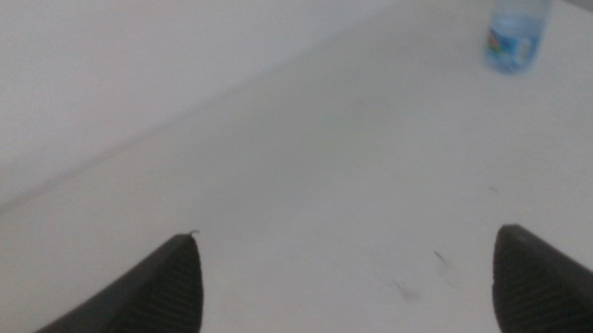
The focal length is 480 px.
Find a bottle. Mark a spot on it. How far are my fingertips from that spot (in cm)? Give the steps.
Where the fingertips would meet: at (351, 259), depth ≈ 11.9 cm
Bottle: at (523, 2), depth ≈ 54.8 cm
Ahead = object depth - fingertip depth = 54.8 - 11.9 = 42.9 cm
Right of the fingertips ≈ 20.9 cm
Down from the fingertips ≈ -19.0 cm
Straight-line distance = sqrt(ahead^2 + right^2 + down^2) = sqrt(42.9^2 + 20.9^2 + (-19.0)^2) = 51.4 cm
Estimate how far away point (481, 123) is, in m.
0.570
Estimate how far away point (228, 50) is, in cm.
60.6
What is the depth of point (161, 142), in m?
0.591
